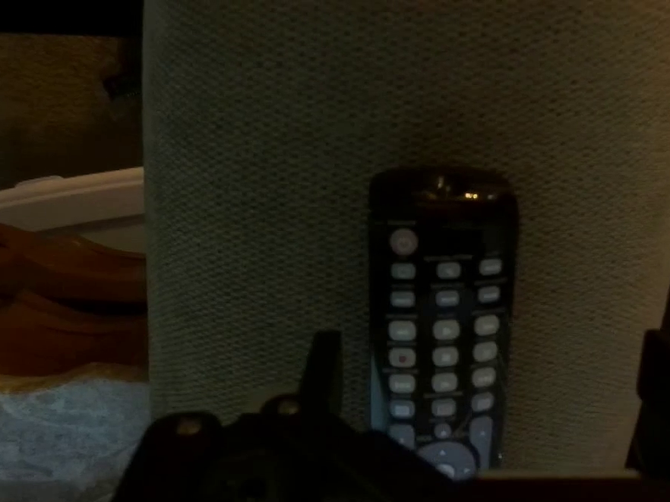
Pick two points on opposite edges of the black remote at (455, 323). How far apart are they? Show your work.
Real size ~ 5.0 cm
Edge pixels: (370, 323), (509, 323)
Apparent size = 509 - 370 = 139 px
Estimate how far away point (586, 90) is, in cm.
20.0
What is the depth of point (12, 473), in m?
0.381
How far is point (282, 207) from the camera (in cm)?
20.3
